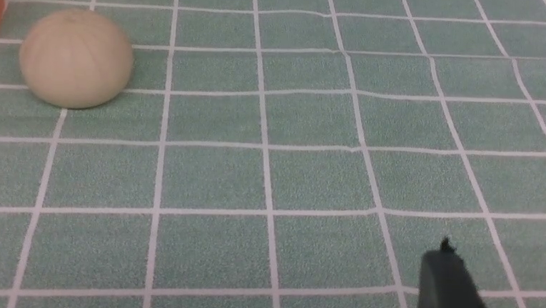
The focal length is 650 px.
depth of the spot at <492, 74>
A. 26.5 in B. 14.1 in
B.
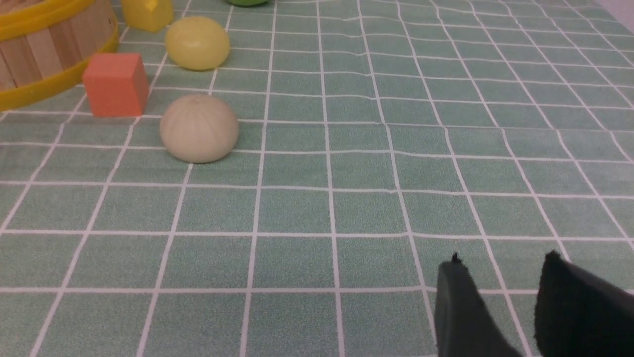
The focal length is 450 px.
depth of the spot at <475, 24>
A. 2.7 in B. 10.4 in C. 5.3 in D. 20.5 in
D.
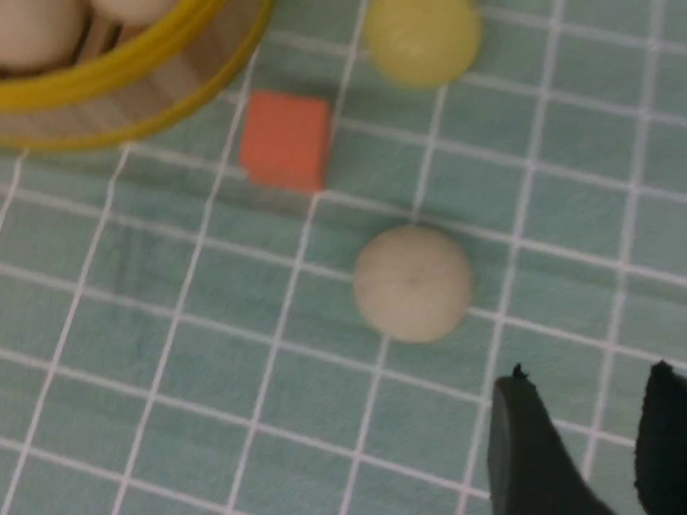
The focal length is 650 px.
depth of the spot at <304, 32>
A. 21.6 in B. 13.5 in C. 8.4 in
B.
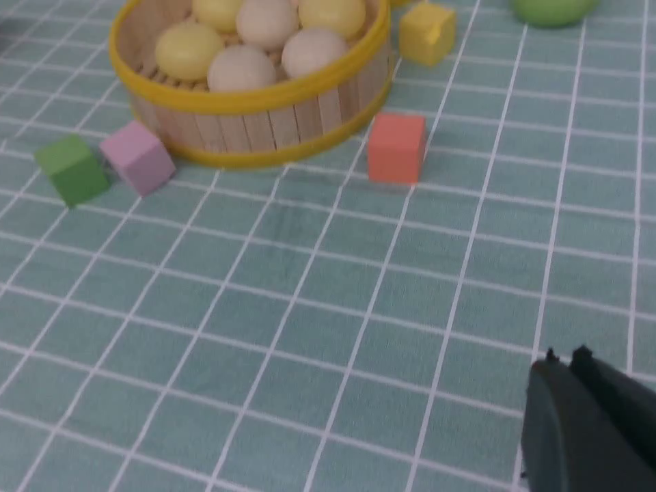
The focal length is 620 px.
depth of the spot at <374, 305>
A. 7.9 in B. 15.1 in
B.
